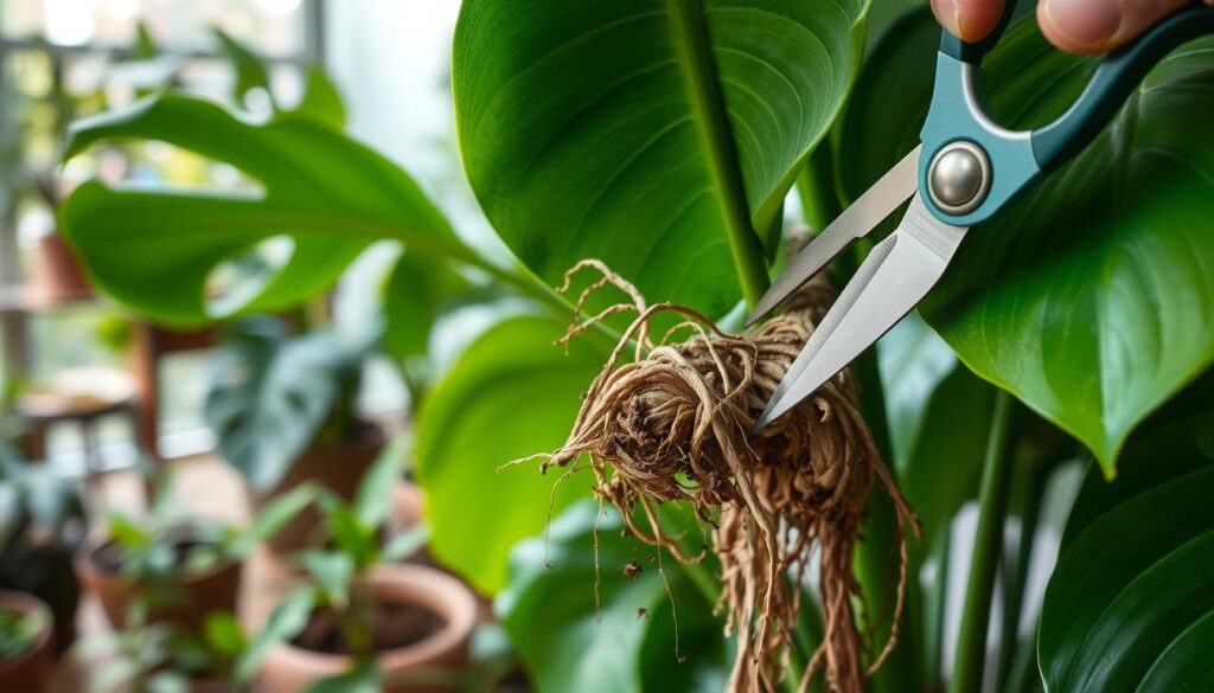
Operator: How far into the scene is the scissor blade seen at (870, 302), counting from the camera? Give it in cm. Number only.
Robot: 28
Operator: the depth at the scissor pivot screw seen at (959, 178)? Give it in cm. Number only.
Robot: 27
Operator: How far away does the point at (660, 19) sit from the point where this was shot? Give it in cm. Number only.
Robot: 32
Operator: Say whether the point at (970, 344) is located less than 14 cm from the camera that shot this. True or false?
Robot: False.
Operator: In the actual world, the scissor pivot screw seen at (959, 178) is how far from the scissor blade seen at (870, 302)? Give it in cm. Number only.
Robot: 3
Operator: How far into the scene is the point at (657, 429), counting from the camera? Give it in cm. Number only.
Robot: 28
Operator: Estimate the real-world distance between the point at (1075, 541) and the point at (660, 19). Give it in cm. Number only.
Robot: 15
